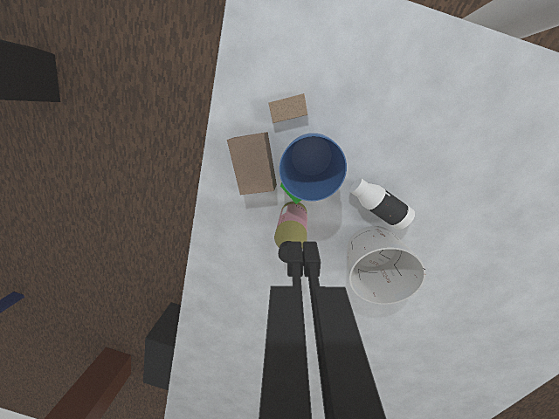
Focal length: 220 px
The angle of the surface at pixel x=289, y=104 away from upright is 90°.
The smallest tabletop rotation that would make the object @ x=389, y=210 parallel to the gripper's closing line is 34°.
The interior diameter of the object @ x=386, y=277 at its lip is 11.5 centimetres.
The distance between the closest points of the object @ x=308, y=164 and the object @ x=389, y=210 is 4.9 centimetres.
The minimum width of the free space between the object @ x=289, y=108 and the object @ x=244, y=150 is 1.9 centimetres.
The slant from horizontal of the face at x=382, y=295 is 84°.
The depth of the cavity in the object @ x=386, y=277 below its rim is 8.9 centimetres.
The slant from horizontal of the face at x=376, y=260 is 1°.
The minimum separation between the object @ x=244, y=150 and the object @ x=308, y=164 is 2.9 centimetres.
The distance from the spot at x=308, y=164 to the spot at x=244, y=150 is 11.6 centimetres.
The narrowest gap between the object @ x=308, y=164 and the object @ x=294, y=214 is 4.7 centimetres.
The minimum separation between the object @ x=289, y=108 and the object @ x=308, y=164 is 2.9 centimetres.
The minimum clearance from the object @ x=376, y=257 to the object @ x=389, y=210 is 1.2 centimetres.
